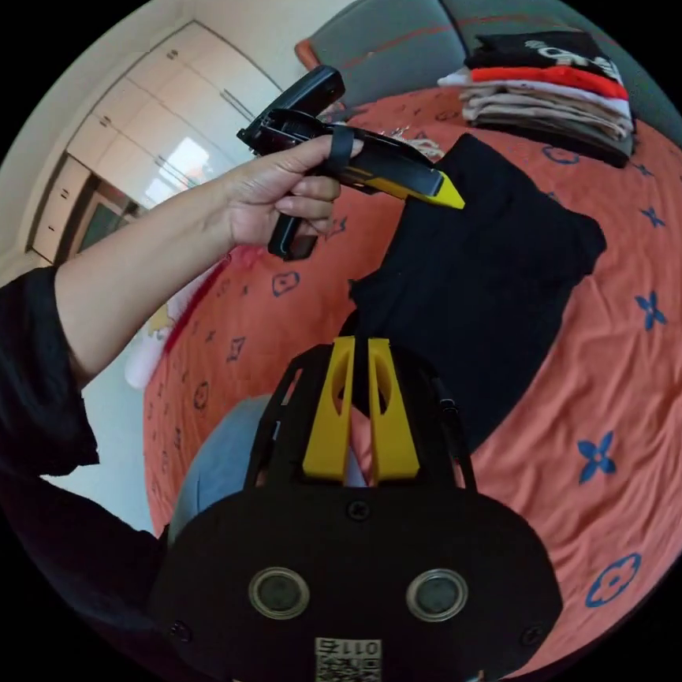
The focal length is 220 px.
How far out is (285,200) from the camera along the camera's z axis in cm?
15.1

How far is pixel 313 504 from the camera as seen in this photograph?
46 millimetres

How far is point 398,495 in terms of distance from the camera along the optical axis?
1.85 inches

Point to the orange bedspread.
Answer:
[642,393]

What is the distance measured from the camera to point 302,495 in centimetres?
4.8

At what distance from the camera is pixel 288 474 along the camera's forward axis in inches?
2.27

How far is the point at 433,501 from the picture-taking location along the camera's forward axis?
44 mm

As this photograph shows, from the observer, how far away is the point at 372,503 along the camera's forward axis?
0.046m

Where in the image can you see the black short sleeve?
(478,283)

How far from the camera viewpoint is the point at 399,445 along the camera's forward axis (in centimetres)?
6.5
